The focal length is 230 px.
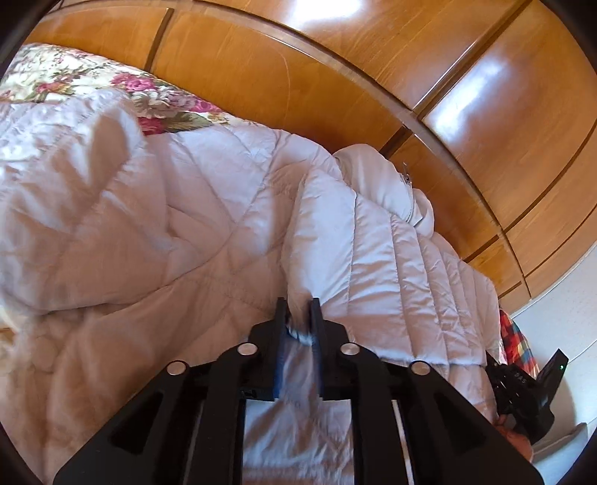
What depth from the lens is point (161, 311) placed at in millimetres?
79

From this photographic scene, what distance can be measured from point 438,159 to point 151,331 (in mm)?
412

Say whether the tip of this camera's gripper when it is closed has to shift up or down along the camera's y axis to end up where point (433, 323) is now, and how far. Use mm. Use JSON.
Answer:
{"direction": "down", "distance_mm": 22}

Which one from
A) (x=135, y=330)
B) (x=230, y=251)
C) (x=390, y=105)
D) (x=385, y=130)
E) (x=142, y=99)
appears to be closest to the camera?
(x=135, y=330)

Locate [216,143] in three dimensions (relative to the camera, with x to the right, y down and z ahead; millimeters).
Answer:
(-62, -80, 154)

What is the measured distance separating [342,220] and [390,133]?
0.227 metres

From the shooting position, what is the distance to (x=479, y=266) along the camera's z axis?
498mm

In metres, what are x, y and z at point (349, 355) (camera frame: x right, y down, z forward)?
(0.018, 0.037, 0.073)

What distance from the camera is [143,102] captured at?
16.3 cm

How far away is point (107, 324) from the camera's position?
6.1cm

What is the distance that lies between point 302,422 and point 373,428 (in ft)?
0.163

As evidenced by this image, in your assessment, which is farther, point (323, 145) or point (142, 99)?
point (323, 145)

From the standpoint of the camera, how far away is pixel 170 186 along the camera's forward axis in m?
0.115

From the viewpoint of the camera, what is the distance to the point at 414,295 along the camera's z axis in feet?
0.518

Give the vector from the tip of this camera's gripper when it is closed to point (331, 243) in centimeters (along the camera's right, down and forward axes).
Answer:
(2.1, -3.8, 0.9)

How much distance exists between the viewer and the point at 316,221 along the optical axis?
5.46 inches

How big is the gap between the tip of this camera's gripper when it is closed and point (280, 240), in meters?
0.043

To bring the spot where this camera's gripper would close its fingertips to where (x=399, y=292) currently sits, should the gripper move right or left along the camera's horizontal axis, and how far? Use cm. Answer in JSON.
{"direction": "right", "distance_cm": 7.3}

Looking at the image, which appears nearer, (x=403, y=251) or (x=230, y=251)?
(x=230, y=251)

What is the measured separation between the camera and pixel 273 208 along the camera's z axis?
0.153m

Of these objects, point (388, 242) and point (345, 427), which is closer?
point (345, 427)

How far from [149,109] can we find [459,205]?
51.1cm

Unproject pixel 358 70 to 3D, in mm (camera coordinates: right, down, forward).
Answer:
(79, -234, 227)

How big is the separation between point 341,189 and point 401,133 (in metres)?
0.211

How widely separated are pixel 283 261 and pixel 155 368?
8.5cm

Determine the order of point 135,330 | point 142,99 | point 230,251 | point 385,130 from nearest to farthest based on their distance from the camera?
point 135,330, point 230,251, point 142,99, point 385,130

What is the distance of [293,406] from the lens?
0.083 m
